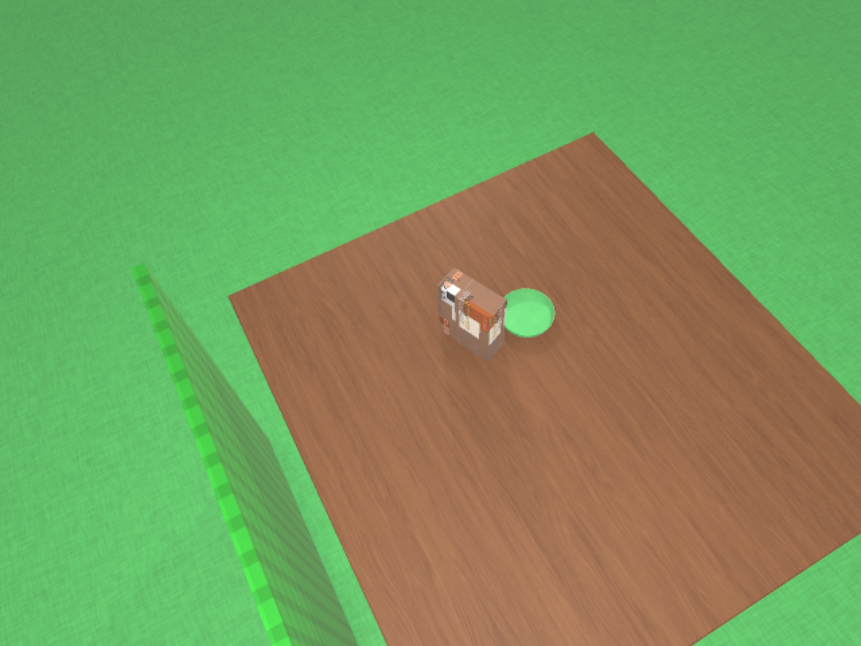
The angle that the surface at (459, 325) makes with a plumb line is 0 deg.
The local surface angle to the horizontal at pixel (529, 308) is 0 deg.
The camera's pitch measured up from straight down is 31 deg.
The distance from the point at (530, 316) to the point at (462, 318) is 0.148 m.
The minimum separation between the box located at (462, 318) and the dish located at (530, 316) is 0.019 m.
